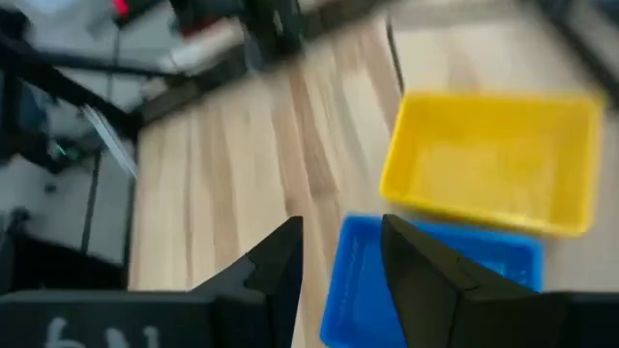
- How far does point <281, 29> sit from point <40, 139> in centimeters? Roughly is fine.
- Approx. 66 centimeters.
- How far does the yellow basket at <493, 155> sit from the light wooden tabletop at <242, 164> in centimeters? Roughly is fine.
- Approx. 36 centimeters.
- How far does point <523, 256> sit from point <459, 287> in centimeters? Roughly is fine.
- Approx. 21 centimeters.
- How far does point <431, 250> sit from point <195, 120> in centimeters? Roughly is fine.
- Approx. 60 centimeters.
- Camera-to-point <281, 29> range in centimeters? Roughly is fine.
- Approx. 51 centimeters.
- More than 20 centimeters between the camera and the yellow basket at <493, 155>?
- Yes.
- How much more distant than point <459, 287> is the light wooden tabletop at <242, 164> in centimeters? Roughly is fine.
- Approx. 45 centimeters.
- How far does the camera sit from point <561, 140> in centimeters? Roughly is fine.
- Approx. 27 centimeters.
